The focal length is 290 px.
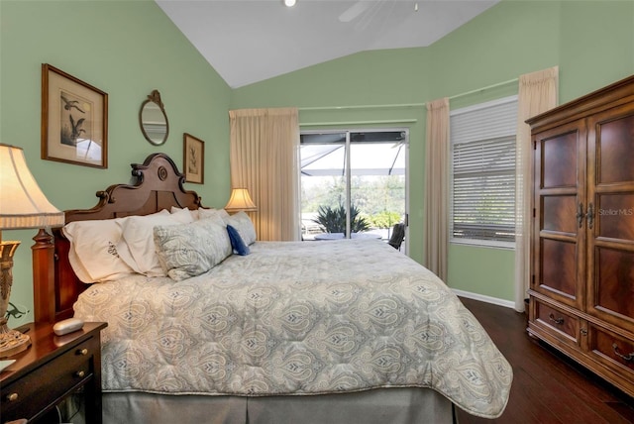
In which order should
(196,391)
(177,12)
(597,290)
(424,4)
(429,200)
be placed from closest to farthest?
(196,391) < (597,290) < (177,12) < (424,4) < (429,200)

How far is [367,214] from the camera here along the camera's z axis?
421cm

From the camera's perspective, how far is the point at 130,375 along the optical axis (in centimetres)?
138

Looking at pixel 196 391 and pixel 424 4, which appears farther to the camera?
pixel 424 4

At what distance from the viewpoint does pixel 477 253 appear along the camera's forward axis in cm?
351

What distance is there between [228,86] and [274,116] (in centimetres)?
76

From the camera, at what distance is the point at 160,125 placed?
97.7 inches

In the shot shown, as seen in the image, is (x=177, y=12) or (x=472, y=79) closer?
(x=177, y=12)

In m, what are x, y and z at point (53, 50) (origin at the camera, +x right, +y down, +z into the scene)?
(-1.40, -0.86, 1.54)

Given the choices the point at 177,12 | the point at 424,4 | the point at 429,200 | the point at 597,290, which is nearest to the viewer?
the point at 597,290

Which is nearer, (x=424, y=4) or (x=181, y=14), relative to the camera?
(x=181, y=14)

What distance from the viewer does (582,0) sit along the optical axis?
8.41 feet

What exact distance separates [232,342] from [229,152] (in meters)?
3.16

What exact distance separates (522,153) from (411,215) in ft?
4.74

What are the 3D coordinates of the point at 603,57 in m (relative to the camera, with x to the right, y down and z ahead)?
(2.36, -1.27, 2.38)

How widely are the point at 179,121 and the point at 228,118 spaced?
129 cm

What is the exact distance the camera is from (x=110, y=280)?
1.58 meters

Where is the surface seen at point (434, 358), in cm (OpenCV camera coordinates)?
(54, 67, 133)

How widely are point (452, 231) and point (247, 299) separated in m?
3.15

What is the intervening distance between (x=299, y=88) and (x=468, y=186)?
2580mm

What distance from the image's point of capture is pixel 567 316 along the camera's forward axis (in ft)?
6.86

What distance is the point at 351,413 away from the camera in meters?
1.38

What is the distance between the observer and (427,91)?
12.7ft
